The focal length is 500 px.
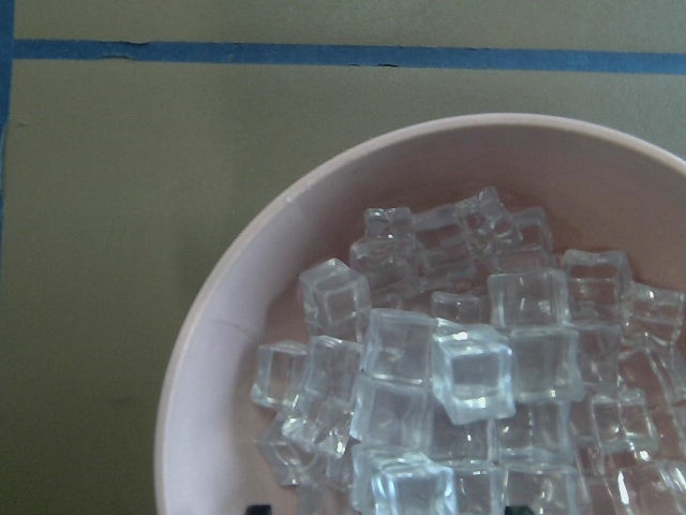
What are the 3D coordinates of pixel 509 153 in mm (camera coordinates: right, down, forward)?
(53, -33, 159)

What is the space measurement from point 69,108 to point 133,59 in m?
0.040

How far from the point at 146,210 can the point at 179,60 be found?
76mm

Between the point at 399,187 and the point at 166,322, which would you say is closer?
the point at 399,187

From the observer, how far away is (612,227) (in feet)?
0.600

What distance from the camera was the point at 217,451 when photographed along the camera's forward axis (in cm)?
17.6

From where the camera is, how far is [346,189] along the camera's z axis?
15.9 centimetres

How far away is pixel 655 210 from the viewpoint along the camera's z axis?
0.160 metres

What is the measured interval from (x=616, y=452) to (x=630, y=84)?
16.9 cm

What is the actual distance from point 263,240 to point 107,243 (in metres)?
0.131

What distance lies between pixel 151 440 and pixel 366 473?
121 millimetres

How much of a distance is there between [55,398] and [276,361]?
12.9 cm

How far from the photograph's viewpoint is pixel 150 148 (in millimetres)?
243

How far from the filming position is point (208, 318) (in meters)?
0.150

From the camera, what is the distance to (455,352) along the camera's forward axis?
15.5cm

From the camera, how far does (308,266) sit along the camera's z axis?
0.641 ft

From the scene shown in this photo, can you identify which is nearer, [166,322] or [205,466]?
[205,466]

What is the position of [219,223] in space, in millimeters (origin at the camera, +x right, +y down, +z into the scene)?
(-61, -16, 242)

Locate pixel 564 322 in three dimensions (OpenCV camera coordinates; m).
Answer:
(0.081, 0.025, 0.184)

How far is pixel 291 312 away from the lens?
0.657ft

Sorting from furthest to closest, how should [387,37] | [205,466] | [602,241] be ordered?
[387,37], [602,241], [205,466]

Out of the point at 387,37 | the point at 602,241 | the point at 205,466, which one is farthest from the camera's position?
the point at 387,37

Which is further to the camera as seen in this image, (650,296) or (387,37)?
(387,37)
